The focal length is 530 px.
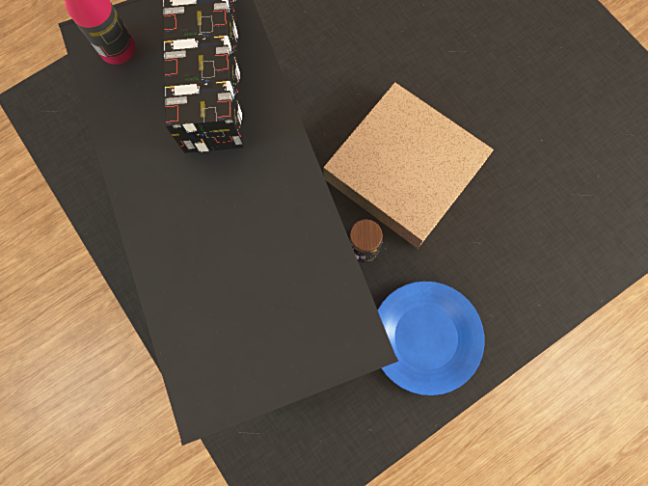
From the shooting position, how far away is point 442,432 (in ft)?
5.475

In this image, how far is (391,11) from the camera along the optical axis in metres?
1.178

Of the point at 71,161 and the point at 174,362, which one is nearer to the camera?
the point at 174,362

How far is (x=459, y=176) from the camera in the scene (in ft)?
3.329

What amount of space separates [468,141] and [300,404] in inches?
23.43

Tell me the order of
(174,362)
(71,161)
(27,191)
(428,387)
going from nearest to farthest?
(174,362), (428,387), (71,161), (27,191)

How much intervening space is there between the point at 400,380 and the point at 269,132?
22.22 inches

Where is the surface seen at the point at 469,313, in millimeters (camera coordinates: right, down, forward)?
(273, 133, 1001)

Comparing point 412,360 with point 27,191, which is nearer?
point 412,360

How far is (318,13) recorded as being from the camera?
118.2 cm

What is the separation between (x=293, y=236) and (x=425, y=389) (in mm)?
525

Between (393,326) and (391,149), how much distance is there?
34.0 centimetres

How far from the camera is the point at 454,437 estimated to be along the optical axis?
1.664 meters

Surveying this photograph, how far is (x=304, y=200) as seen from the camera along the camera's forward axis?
58.8cm

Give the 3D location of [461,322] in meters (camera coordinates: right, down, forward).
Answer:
(0.260, 0.151, 1.006)

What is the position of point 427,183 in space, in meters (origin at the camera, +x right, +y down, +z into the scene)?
(0.198, -0.113, 1.013)

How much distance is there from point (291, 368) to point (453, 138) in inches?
25.82

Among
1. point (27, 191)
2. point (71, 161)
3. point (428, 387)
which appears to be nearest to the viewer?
point (428, 387)

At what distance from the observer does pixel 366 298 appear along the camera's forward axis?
56.0 centimetres

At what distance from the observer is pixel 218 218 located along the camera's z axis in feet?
1.921

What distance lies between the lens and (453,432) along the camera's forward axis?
166.8 cm

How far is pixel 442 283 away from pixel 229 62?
62.1 centimetres
